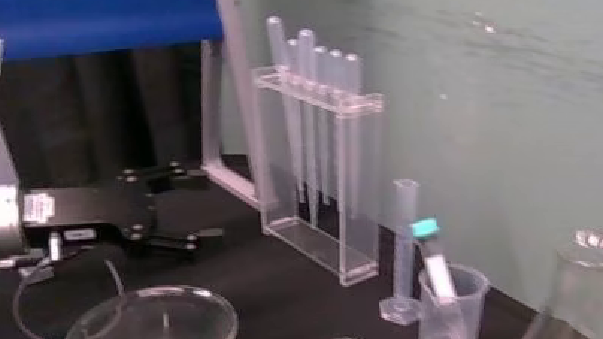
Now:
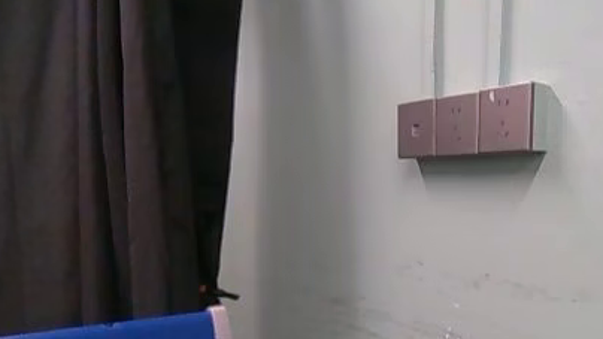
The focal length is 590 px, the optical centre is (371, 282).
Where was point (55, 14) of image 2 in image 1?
out of view
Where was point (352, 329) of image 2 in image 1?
[368, 31]
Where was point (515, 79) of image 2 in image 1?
out of view
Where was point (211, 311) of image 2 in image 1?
out of view
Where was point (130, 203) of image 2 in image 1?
out of view
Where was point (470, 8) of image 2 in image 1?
out of view
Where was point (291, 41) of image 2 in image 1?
out of view
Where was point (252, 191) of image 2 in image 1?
out of view
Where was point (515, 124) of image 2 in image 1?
out of view
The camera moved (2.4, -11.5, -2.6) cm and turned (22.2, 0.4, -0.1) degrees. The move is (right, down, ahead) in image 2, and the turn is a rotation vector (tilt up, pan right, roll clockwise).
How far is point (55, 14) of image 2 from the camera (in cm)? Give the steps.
Same point in image 1: out of view, so can't triangulate
Depth ≈ 112.4 cm
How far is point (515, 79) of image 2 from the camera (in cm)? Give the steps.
Same point in image 1: out of view, so can't triangulate
Depth ≈ 81.3 cm
